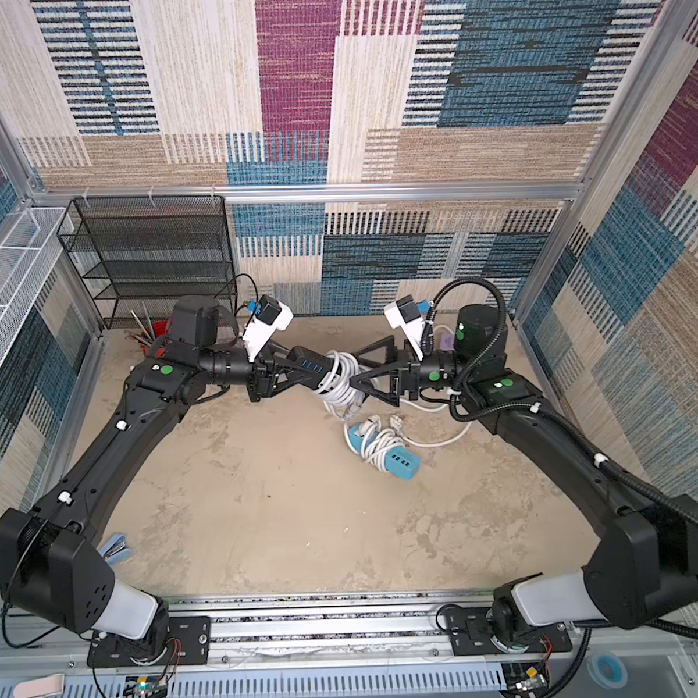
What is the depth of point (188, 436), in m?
1.01
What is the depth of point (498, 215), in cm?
103.7
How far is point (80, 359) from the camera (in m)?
1.21
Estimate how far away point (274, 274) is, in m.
1.16
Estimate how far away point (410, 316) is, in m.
0.65
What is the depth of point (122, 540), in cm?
84.7
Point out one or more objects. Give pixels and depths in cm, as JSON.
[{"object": "teal power strip", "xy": [401, 463], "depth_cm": 88.9}, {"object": "white cord on teal strip", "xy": [369, 440], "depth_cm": 91.5}, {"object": "black wire mesh shelf", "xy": [126, 250], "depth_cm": 110.2}]
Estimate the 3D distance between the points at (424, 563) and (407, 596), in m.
0.07
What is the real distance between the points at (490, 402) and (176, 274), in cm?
84.6
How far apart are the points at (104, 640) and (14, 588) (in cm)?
40.6
